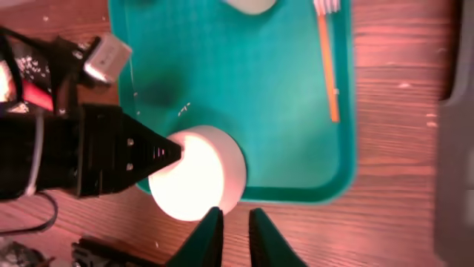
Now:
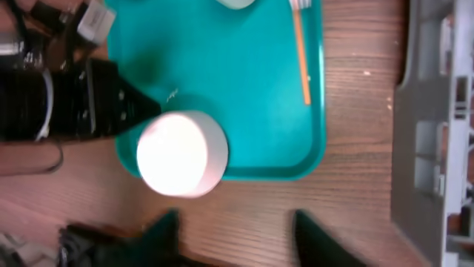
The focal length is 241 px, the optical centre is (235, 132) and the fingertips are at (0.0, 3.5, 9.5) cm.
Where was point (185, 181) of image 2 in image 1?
[199, 207]
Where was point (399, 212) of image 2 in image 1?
[445, 244]
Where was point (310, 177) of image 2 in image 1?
[338, 201]
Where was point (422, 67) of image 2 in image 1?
out of view
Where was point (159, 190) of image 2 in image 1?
[173, 216]
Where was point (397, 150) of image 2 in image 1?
[442, 173]
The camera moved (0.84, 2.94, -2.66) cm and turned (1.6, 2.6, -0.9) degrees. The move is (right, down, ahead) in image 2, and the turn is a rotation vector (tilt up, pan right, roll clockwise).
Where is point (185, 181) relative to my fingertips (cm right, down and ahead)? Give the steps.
Match in image 1: (199, 207)
Lens distortion: small
Corrected for the turn = (199, 207) rotated by (-1.6, -2.6, 0.9) degrees = (186, 214)
Shift in y = 214 - 181 = 33 px
Pixels from centre = 214 - 132 = 82 px
Depth = (focal length × move down - pixels from centre × move ahead) / shift = (241 × 2.94 - 82 × (-2.66)) / 33 = (708.54 - (-218.12)) / 33 = 926.66 / 33 = 28.1 cm
Right of the camera = (x - centre x) × depth / focal length = (185 - 235) × 28.1 / 241 = -5.8 cm
Down from the camera = (y - centre y) × depth / focal length = (181 - 132) × 28.1 / 241 = 5.7 cm
Offset = (right, down, depth) - fingertips = (-5.8, 5.7, 28.1) - (0.0, 3.5, 9.5) = (-5.8, 2.2, 18.6) cm
If I closed now, would that point be between the fingertips? no
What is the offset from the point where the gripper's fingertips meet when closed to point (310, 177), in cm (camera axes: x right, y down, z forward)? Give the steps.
Match in image 1: (338, 201)
Lens distortion: small
Corrected for the turn = (338, 201) rotated by (-1.6, -2.6, 0.9) degrees = (325, 209)
Shift in y = 209 - 177 = 32 px
Pixels from centre = 209 - 132 = 77 px
Depth = (focal length × move down - pixels from centre × move ahead) / shift = (241 × 2.94 - 77 × (-2.66)) / 32 = (708.54 - (-204.82)) / 32 = 913.36 / 32 = 28.5 cm
Right of the camera = (x - centre x) × depth / focal length = (310 - 235) × 28.5 / 241 = 8.9 cm
Down from the camera = (y - centre y) × depth / focal length = (177 - 132) × 28.5 / 241 = 5.3 cm
Offset = (right, down, depth) - fingertips = (8.9, 5.3, 28.5) - (0.0, 3.5, 9.5) = (8.9, 1.8, 19.0) cm
If I closed now, would that point be between the fingertips? no
